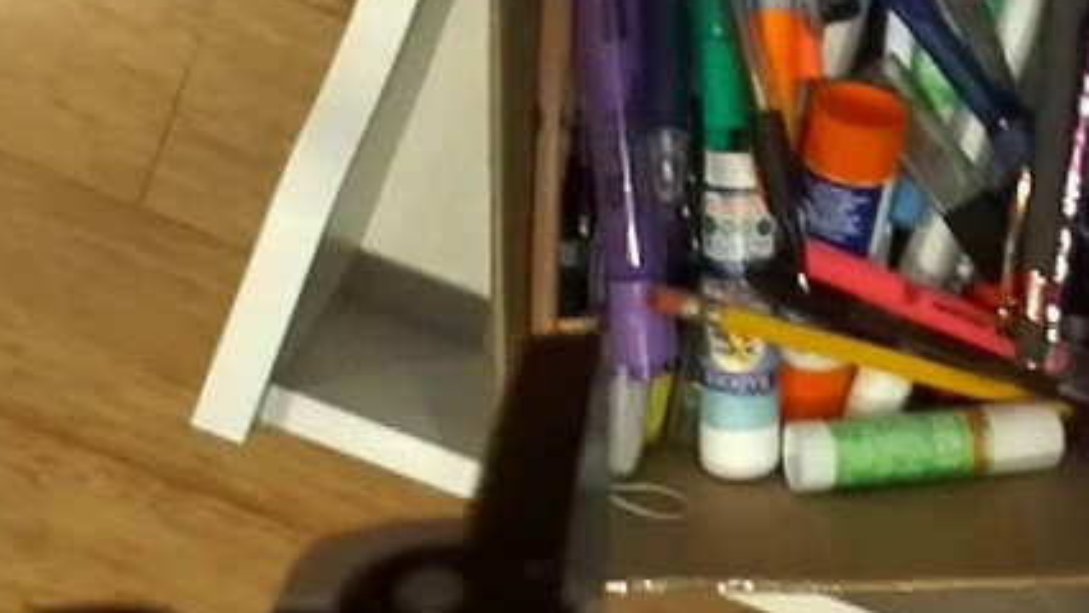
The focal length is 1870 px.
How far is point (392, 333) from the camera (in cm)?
65.8
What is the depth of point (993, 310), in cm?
52.9
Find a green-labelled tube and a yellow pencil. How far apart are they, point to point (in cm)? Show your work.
Green-labelled tube: pixel (921, 448), depth ≈ 52.7 cm
Yellow pencil: pixel (875, 353), depth ≈ 52.2 cm
Offset across the image ≈ 3.0 cm
Depth offset = 52.7 - 52.2 = 0.5 cm
Total distance = sqrt(offset across the image^2 + depth offset^2) = sqrt(3.0^2 + 0.5^2) = 3.0 cm
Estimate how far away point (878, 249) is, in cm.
51.9
